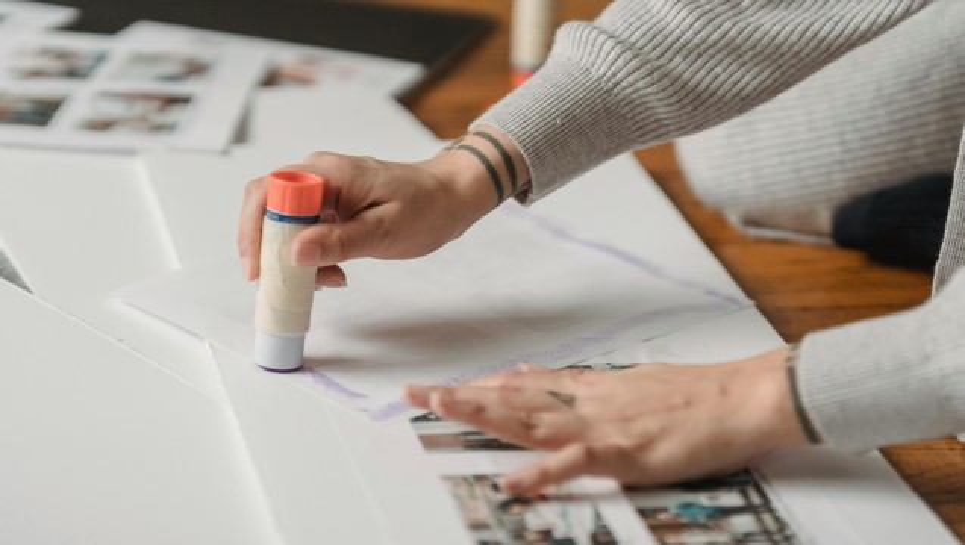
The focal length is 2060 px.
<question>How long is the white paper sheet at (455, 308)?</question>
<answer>12.1 in</answer>
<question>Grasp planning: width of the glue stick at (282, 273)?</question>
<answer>1.0 in</answer>
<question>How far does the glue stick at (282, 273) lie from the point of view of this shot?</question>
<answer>36.6 in</answer>
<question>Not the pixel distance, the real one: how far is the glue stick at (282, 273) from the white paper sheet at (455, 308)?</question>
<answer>5.3 in</answer>
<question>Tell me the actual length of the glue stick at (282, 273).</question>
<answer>3.6 in</answer>
